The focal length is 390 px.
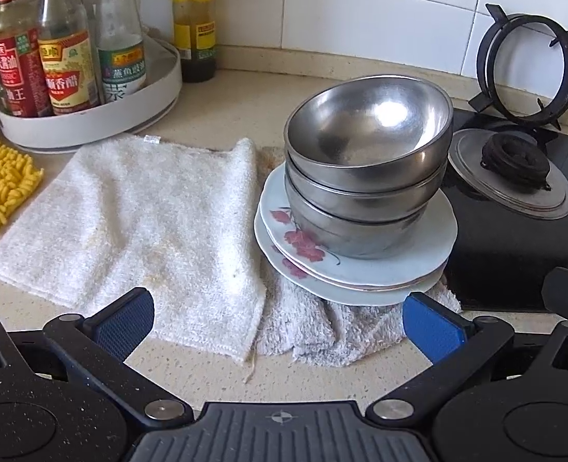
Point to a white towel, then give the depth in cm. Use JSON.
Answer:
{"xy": [142, 223], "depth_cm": 32.6}

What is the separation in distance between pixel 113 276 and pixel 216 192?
0.129 metres

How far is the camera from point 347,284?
0.927ft

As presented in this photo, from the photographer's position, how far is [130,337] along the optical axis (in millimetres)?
113

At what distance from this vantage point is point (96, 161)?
38.3cm

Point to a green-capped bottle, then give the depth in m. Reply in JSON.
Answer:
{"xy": [193, 5], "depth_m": 0.493}

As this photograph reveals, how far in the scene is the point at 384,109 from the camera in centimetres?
30.8

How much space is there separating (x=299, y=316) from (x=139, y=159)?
244mm

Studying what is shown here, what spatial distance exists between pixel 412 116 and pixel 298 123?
9.5cm

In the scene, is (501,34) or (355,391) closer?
(355,391)

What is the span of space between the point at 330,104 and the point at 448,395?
289 mm

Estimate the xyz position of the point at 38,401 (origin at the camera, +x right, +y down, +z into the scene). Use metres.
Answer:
(-0.045, 0.033, 0.056)

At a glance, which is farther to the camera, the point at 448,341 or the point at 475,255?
the point at 475,255

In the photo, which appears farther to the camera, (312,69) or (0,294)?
(312,69)

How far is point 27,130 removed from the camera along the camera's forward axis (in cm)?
36.7

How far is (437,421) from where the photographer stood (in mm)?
57

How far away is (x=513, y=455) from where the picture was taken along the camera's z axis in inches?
1.78

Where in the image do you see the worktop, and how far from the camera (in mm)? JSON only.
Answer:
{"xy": [262, 104], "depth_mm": 521}

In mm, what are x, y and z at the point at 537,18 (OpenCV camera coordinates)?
(440, -355, 483)

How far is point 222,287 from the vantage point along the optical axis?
28.9 cm
